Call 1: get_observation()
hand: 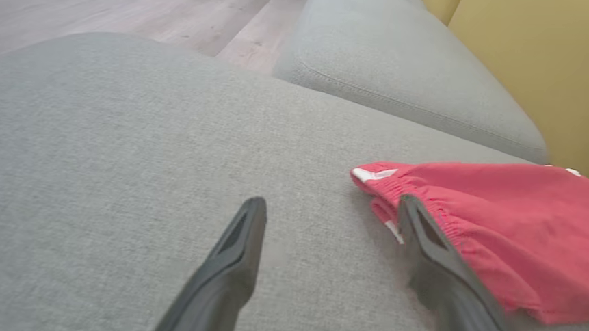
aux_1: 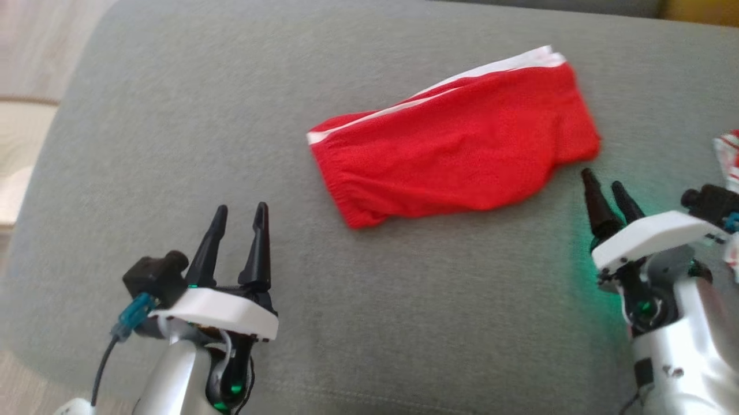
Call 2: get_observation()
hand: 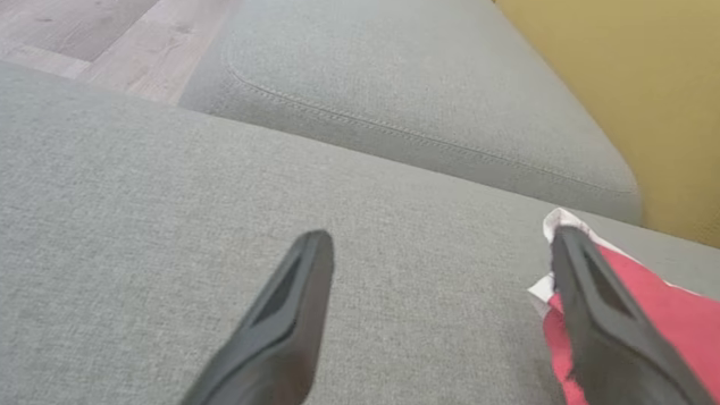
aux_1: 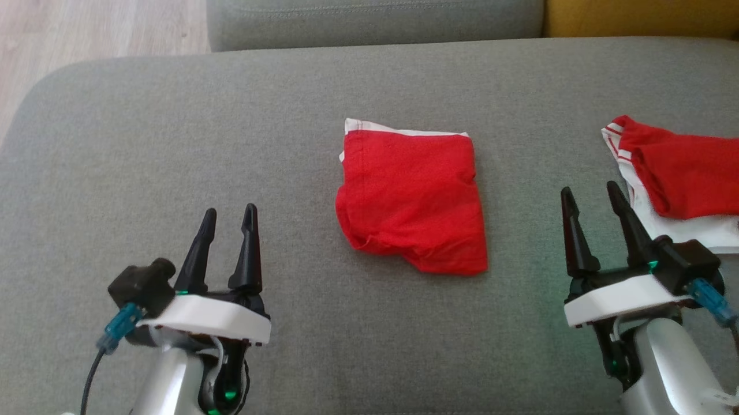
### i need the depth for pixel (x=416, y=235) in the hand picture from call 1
I'd estimate 8 centimeters.

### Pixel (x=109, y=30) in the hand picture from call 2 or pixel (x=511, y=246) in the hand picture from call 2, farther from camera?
Pixel (x=109, y=30) in the hand picture from call 2 is more distant.

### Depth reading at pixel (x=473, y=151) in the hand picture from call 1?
I'd say 38 centimeters.

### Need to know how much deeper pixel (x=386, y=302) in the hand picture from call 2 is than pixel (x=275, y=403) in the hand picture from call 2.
Approximately 20 centimeters.

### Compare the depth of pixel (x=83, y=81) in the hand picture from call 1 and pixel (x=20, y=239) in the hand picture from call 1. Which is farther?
Pixel (x=83, y=81) in the hand picture from call 1 is further away.

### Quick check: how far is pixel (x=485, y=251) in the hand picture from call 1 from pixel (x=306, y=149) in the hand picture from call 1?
Around 16 centimeters.

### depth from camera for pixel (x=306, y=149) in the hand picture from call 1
Close to 28 centimeters.

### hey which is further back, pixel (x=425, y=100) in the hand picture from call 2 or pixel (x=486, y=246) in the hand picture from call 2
Pixel (x=425, y=100) in the hand picture from call 2, it's more distant.

